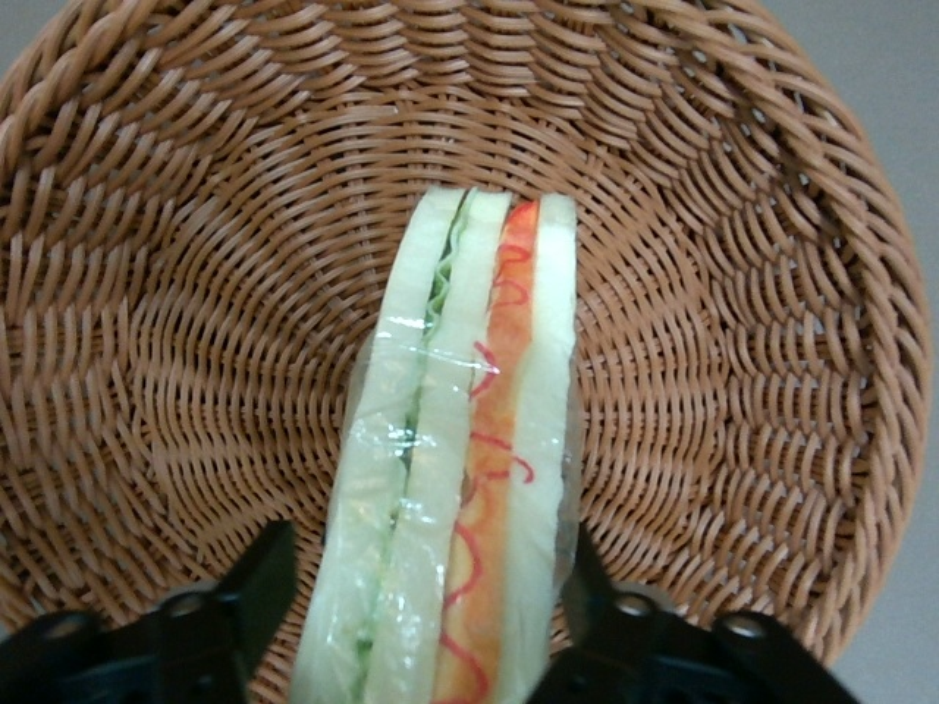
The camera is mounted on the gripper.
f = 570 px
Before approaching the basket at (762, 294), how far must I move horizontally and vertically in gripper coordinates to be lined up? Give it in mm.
Right: 105mm, then up: 69mm

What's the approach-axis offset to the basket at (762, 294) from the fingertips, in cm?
About 3.0cm

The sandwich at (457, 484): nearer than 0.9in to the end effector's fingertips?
No

